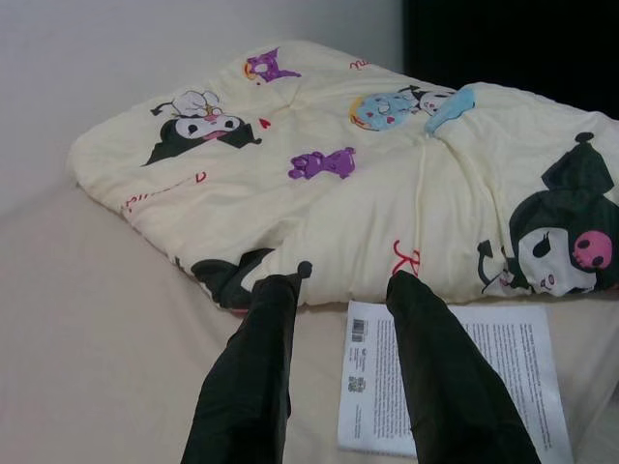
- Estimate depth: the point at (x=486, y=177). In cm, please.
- 43.2 cm.
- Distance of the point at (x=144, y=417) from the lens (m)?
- 0.406 m.
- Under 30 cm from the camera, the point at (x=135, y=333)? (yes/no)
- No.
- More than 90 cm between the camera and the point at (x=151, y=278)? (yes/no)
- No.
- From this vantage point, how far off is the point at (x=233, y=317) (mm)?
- 470 mm.
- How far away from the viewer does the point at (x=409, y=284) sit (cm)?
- 9.6 cm.
